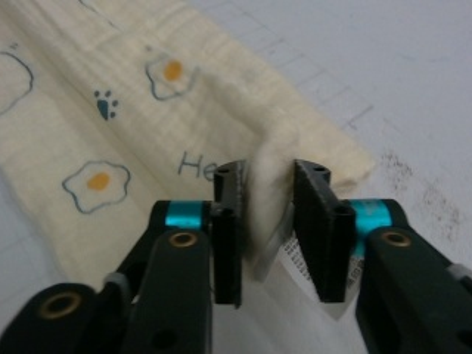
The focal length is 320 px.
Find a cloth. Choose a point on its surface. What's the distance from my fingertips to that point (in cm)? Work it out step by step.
Where the fingertips would meet: pixel (261, 195), depth ≈ 11.2 cm
Cloth: pixel (120, 96), depth ≈ 14.6 cm
Forward = object depth − fingertip depth = 14.6 − 11.2 = 3.4 cm
Right of the fingertips ≈ -6.1 cm
Down from the fingertips ≈ -4.3 cm
Straight-line distance = √(forward² + right² + down²) = √(3.4² + (-6.1)² + (-4.3)²) = 8.2 cm
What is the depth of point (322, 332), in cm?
11.9
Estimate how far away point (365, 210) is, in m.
0.078
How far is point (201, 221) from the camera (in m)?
0.080
